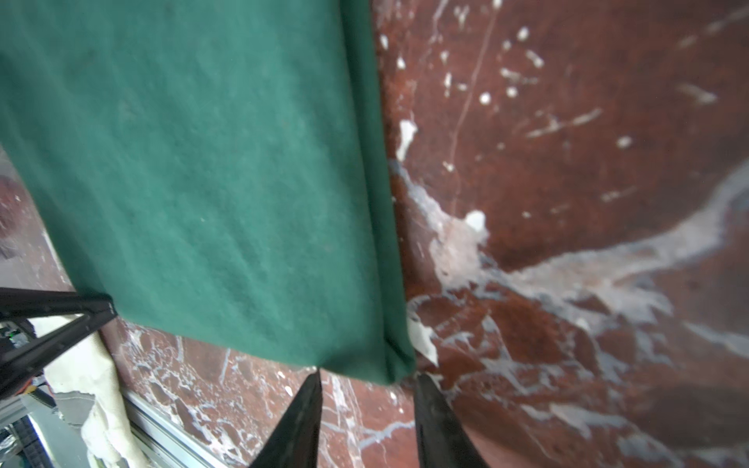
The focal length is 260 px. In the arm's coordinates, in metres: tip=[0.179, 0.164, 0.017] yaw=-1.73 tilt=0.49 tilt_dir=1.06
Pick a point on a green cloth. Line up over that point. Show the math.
Green cloth: at (193, 142)
Going straight down, the gripper lands at: (367, 375)
Offset right in the image: about -0.065 m
Offset up in the image: about 0.078 m
Image right, in the arm's axes = (cos(yaw), sin(yaw)) = (cos(-1.73), sin(-1.73)) = (-0.159, -0.987)
Image up, in the arm's axes = (-sin(yaw), cos(yaw)) = (0.987, -0.159)
Move = offset right * image right + offset up * image up = -0.065 * (-0.159, -0.987) + 0.078 * (0.987, -0.159) = (0.087, 0.052) m
Target = tip + move = (0.179, 0.164) + (0.087, 0.052) = (0.266, 0.216) m
Length of the move = sqrt(0.087^2 + 0.052^2) = 0.101 m
Lined up already (within 0.02 m)? 0.101 >= 0.02, so no
